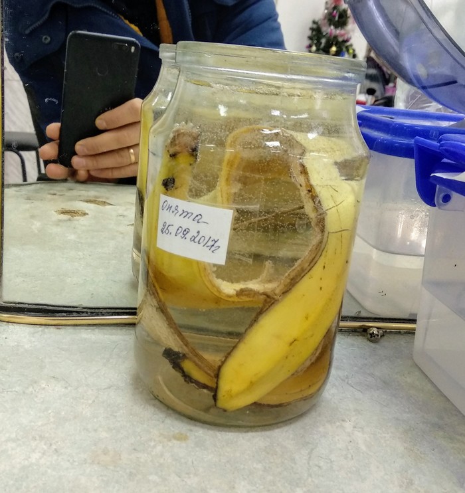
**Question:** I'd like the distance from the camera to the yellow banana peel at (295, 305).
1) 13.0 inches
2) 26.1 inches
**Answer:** 1)

